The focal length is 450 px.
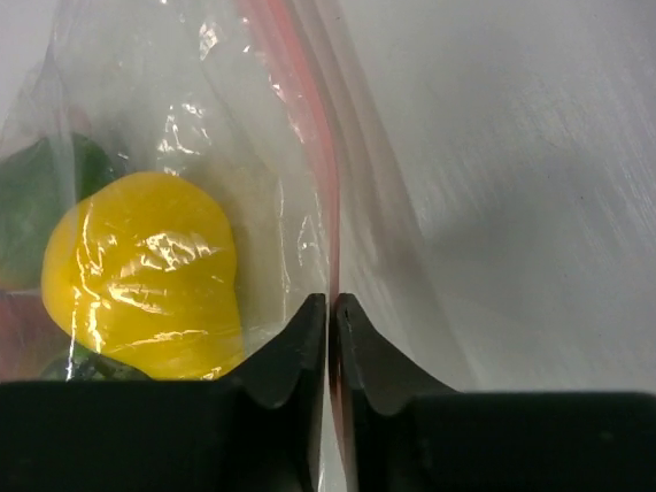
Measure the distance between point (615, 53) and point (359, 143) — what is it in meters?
0.074

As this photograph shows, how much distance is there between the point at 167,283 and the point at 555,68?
0.131 metres

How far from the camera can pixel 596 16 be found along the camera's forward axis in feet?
0.354

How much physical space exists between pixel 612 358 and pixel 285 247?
110 millimetres

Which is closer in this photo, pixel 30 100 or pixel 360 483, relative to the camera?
pixel 360 483

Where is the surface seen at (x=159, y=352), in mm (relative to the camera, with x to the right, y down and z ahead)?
(-56, 35, 149)

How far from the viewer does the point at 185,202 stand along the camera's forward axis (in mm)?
156

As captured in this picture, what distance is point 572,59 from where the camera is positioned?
4.43 inches

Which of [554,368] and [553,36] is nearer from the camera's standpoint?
[553,36]

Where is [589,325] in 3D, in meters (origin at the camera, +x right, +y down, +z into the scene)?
(0.074, 0.023, 0.126)

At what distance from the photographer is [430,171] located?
14.0cm

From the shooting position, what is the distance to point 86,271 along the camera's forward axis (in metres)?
0.147

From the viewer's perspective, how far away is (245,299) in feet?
0.578

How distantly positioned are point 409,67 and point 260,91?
0.189 feet

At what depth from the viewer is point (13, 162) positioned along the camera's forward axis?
203 mm

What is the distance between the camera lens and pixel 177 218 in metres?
0.153

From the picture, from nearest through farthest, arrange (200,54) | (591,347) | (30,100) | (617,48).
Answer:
(617,48)
(591,347)
(200,54)
(30,100)

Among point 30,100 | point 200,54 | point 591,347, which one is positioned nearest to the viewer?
point 591,347

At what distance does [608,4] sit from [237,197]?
0.129m

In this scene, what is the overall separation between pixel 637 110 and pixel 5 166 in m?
0.243

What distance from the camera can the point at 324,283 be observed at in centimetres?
16.5

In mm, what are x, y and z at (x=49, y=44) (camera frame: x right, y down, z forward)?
(-144, -105, 231)

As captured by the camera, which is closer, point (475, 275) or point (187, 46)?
point (475, 275)
